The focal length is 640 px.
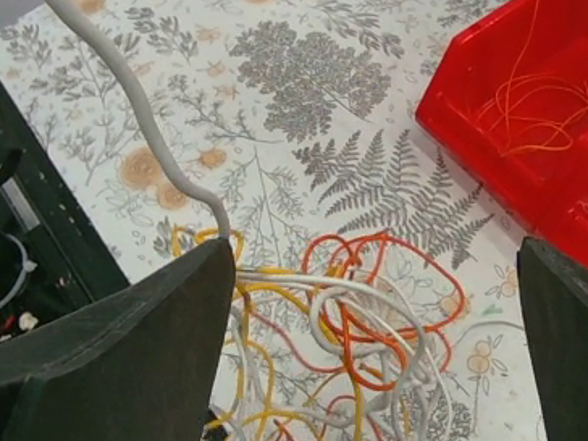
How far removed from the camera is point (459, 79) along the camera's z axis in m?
0.421

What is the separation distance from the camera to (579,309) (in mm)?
100

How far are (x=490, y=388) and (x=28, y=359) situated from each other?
330mm

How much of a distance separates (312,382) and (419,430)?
0.071 meters

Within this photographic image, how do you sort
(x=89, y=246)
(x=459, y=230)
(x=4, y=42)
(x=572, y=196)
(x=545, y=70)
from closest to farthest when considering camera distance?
(x=572, y=196) < (x=459, y=230) < (x=545, y=70) < (x=89, y=246) < (x=4, y=42)

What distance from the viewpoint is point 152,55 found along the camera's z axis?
57.8 cm

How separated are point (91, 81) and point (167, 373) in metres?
0.517

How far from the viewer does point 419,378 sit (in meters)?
0.383

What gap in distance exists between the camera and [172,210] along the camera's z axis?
488 mm

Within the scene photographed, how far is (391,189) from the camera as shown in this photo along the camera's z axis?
450 millimetres

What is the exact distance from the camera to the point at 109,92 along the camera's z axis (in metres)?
0.566

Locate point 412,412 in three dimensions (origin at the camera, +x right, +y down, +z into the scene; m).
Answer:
(0.070, 0.112, 0.374)

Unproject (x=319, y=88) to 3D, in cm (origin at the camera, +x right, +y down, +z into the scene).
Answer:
(2.1, -10.8, 51.2)

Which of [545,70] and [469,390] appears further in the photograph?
[545,70]

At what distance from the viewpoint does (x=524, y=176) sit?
379mm

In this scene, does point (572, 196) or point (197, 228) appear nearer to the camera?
point (572, 196)

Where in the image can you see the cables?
(323,385)

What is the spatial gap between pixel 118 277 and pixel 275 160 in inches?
5.47
